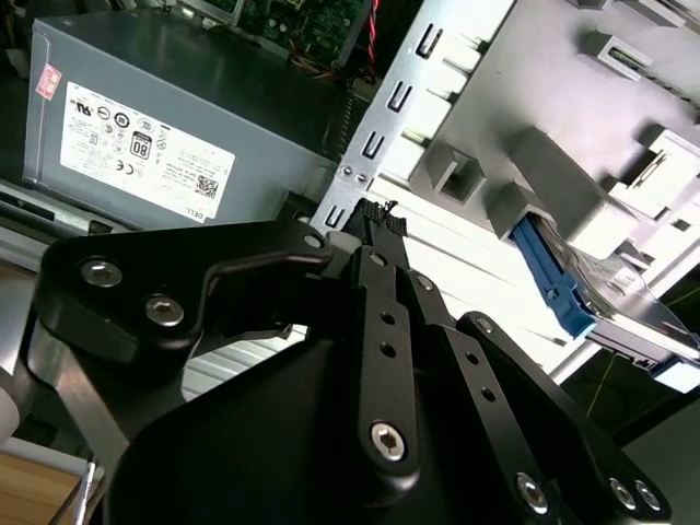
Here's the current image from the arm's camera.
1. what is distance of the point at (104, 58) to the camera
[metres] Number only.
0.181
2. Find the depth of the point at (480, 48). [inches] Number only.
12.3
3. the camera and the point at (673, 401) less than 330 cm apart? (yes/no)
yes
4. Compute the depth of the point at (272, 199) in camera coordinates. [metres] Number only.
0.212
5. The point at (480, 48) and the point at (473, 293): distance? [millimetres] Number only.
224
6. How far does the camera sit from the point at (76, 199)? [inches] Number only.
8.6
